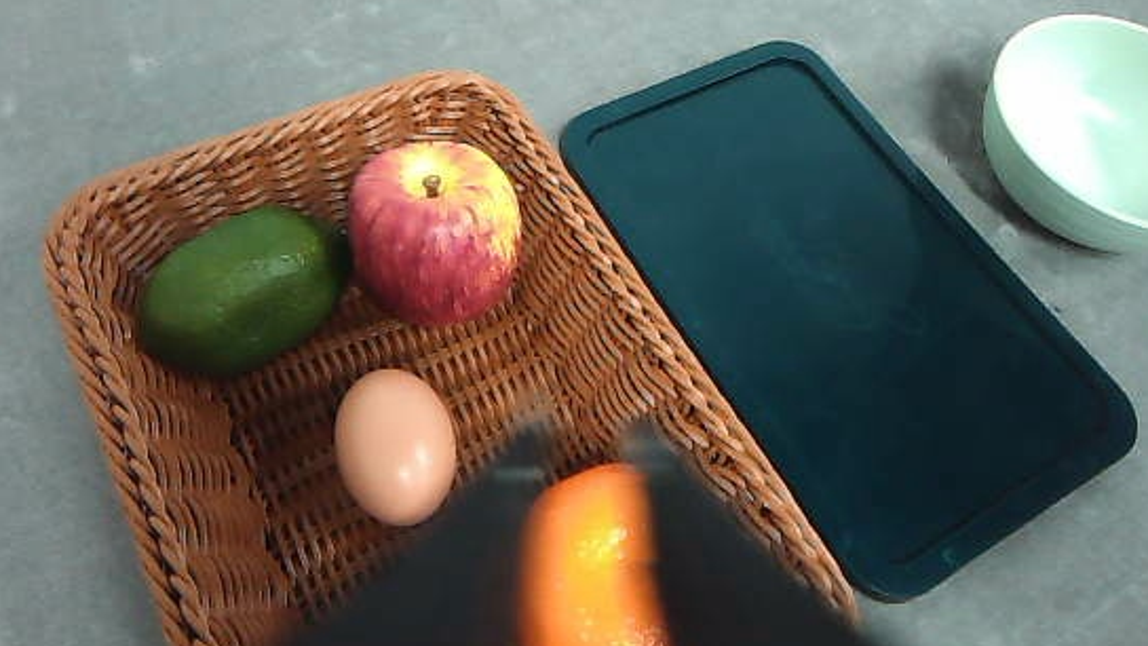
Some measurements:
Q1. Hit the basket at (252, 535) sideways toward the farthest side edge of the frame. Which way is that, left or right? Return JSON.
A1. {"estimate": "right"}

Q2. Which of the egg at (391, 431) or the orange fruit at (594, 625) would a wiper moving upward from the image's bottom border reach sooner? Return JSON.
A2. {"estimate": "the orange fruit"}

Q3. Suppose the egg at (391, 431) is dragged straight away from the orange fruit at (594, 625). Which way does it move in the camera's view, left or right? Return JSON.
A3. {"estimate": "left"}

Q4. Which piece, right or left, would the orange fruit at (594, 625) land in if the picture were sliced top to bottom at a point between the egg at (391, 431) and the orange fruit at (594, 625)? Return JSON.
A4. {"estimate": "right"}

